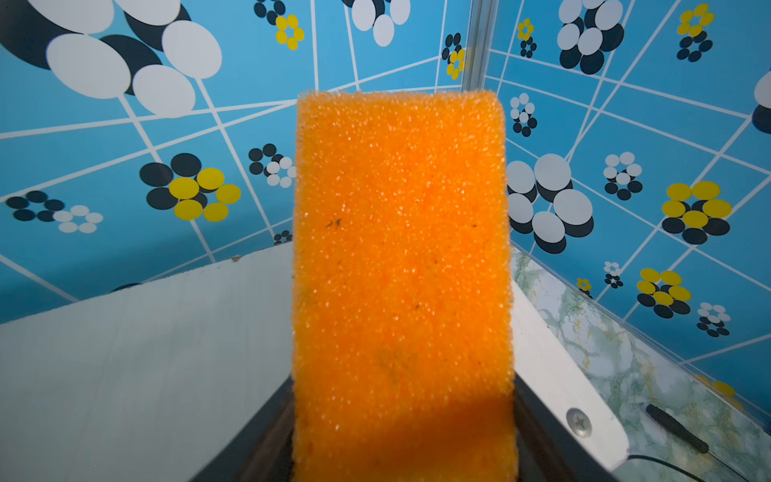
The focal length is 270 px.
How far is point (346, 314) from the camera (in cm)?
8.1
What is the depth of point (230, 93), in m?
0.360
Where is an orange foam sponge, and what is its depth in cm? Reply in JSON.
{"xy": [402, 368], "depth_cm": 8.0}
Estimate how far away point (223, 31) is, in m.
0.323
